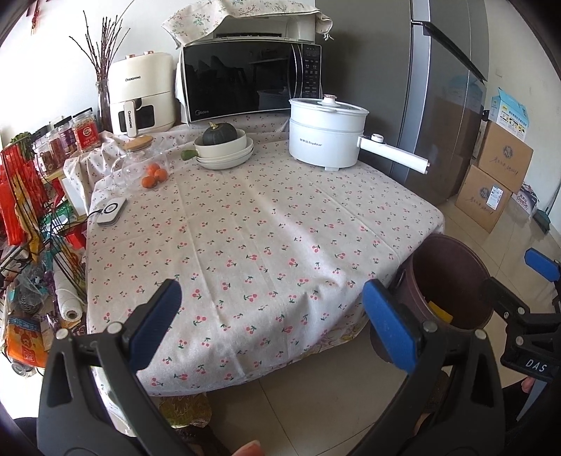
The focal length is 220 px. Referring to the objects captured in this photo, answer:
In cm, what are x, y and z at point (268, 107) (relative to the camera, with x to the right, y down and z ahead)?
(-1.0, -37.2, 64.1)

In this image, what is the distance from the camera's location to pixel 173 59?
0.513 metres

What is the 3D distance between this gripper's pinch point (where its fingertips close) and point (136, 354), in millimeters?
90

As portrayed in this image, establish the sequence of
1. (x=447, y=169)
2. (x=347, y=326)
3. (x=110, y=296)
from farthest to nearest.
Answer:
(x=447, y=169)
(x=347, y=326)
(x=110, y=296)

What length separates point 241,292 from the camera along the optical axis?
290 millimetres

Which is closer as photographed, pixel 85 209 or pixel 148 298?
pixel 148 298

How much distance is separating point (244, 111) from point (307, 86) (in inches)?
9.18

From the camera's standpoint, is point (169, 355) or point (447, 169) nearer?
point (169, 355)

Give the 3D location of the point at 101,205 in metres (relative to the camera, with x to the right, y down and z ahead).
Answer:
(-0.451, -0.041, 0.442)

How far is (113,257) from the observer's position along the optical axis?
12.68 inches

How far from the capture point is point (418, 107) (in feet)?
1.552

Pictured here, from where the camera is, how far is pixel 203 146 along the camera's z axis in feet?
1.733

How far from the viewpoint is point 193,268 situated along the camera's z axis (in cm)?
32.0

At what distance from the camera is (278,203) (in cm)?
44.3

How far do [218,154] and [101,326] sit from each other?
1.553 feet

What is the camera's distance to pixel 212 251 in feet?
1.146

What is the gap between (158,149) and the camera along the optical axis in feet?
1.898

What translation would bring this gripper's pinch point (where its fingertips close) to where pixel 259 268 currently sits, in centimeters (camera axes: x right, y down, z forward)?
(-1.8, 3.8, 19.5)

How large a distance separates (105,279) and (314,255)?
0.364 m

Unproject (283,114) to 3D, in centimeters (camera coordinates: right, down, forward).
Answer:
(4.3, -38.4, 71.2)

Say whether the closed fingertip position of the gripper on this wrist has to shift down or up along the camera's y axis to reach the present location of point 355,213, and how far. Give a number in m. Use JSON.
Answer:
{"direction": "up", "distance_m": 0.049}

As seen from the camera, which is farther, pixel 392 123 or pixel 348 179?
pixel 392 123

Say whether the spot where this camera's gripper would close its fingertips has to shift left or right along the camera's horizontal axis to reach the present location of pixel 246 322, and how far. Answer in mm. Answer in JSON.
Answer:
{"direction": "left", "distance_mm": 31}

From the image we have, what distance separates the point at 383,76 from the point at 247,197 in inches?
24.63

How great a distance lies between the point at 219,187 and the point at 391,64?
26.76 inches

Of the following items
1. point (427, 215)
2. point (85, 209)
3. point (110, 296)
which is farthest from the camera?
point (85, 209)

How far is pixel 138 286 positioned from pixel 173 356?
0.134 metres
